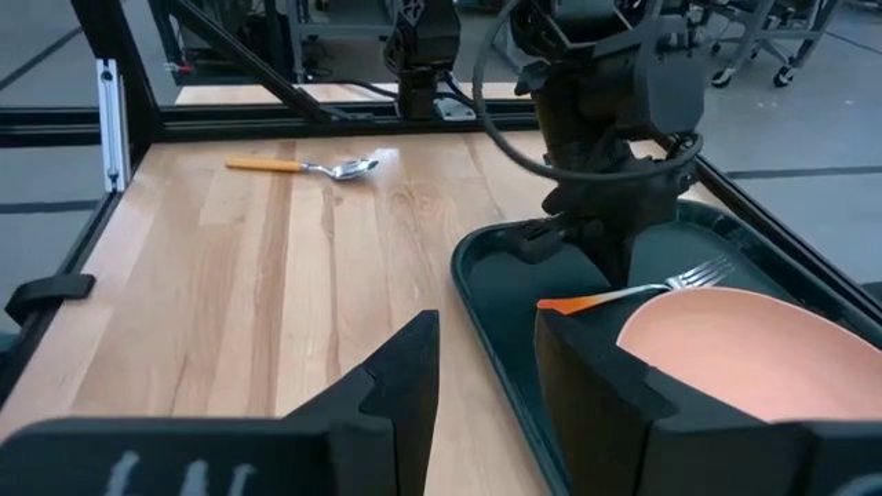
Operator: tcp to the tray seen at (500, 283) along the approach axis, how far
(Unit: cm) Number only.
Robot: 28.8
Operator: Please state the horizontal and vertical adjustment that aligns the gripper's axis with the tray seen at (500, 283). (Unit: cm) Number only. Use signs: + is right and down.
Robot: (4.3, 12.3)
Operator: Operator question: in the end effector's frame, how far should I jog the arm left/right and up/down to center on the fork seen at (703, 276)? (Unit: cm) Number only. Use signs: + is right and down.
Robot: (25.3, 12.9)
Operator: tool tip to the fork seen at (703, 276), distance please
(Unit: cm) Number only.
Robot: 42.6
